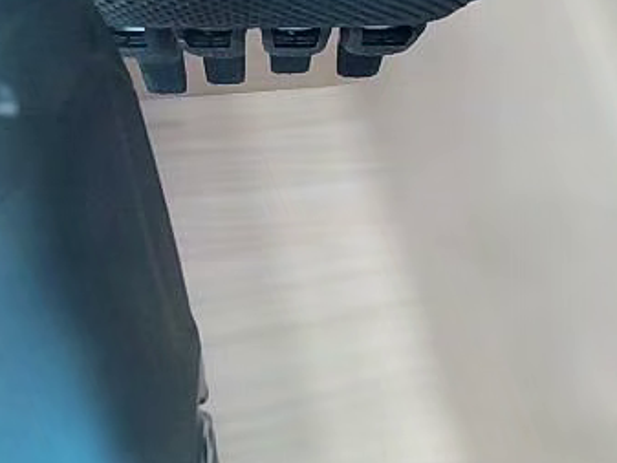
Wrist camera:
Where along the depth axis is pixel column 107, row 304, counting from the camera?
56 mm

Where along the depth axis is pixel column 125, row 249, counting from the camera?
56 mm

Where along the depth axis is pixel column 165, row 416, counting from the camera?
68 mm

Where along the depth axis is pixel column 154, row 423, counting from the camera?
67 mm

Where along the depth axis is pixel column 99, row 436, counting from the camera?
62 mm

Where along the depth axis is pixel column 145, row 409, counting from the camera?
65 mm

